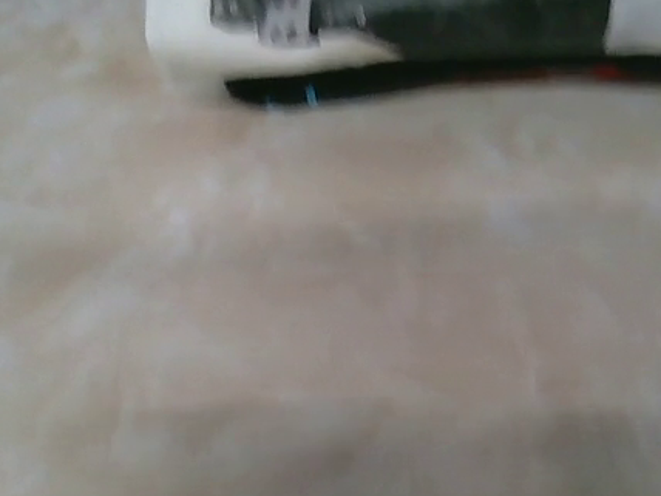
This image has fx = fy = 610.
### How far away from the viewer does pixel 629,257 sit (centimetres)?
19.1

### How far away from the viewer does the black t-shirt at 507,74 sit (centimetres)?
26.0

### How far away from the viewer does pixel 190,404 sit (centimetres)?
17.0

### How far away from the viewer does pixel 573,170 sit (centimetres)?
21.9

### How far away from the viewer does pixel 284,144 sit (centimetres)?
24.1

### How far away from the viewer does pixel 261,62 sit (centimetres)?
21.9

